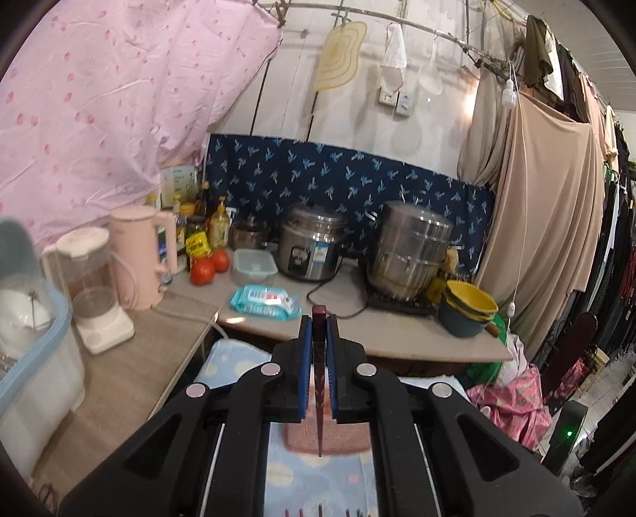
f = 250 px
The distance between the lens and the point at (207, 349) is 57.7 cm.
Seen from the camera, the point at (175, 253) lies at a depth of 52.3 cm.
By my estimate, the basket at (302, 438) is 31.6 cm from the camera.
Measured from the camera, the point at (241, 173) is 106.6 cm away.
Of the point at (272, 54) and the point at (316, 448), the camera is closer to the point at (316, 448).
The estimated depth of the point at (256, 102) from the camera is 101.7 cm.
The vector from the basket at (302, 438) to the point at (256, 102) has a length of 130.8 cm.
